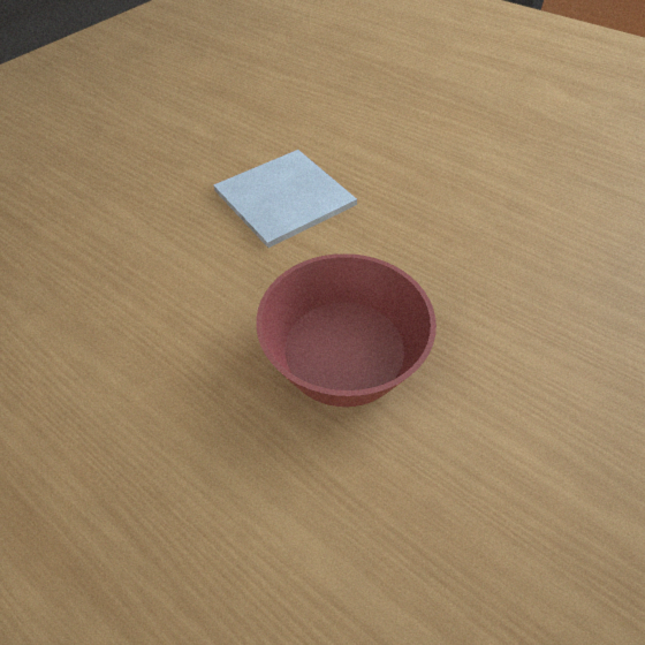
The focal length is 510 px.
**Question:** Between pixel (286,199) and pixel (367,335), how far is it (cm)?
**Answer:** 14

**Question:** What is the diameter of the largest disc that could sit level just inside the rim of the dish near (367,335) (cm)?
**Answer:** 9

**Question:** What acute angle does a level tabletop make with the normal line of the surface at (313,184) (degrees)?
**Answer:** 90

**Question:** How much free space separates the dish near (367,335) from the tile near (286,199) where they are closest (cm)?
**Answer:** 6

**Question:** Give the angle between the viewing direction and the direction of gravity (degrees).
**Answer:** 38

